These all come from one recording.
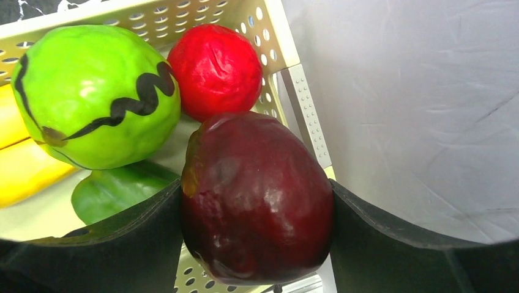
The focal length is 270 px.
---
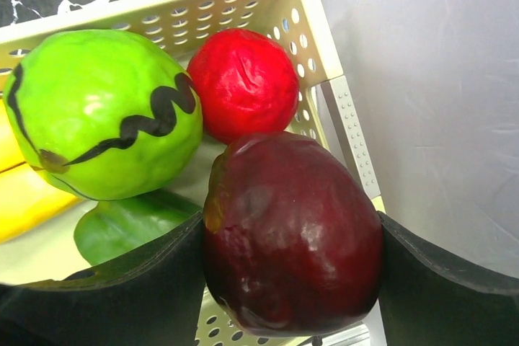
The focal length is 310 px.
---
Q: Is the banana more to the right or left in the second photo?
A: left
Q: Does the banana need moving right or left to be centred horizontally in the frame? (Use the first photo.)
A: right
